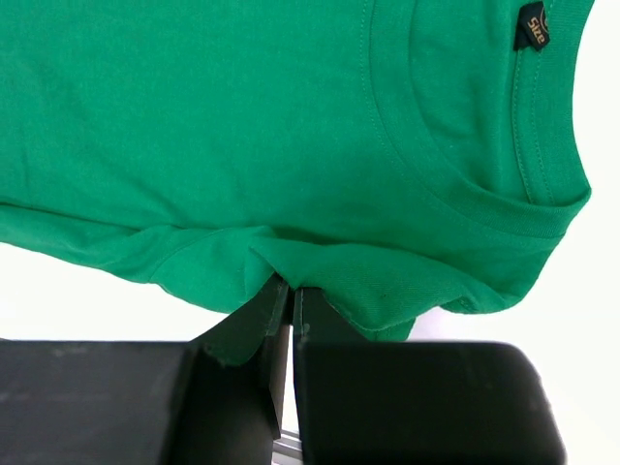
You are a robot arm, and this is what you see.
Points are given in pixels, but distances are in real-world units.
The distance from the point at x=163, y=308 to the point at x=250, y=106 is 15.1 centimetres.
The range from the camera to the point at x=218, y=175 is 21.4 centimetres.
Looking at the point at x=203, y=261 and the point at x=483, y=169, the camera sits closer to the point at x=483, y=169.
